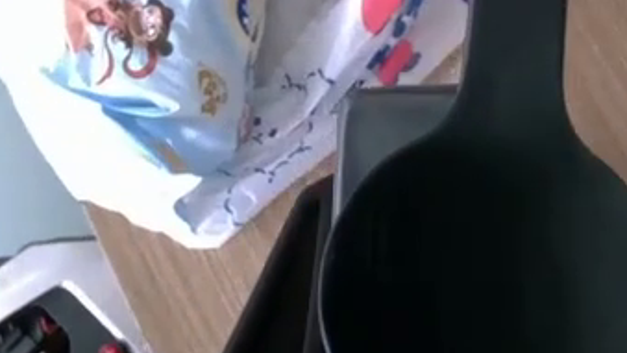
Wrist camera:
The distance from the camera to the point at (111, 230) exceeds that to the point at (200, 146) by 86 mm.
Of the point at (106, 8) and the point at (111, 165), the one sitting further away is the point at (111, 165).
The distance separating the point at (111, 230) and the point at (200, 146) is roughly 117 mm.
The direct distance between the point at (106, 8) and the point at (435, 36) works out to 162 mm.
The distance from the camera to the point at (435, 36) exceeds that to the point at (193, 50) by 64 mm.
The point at (319, 67) appears at a camera distance of 302 mm.
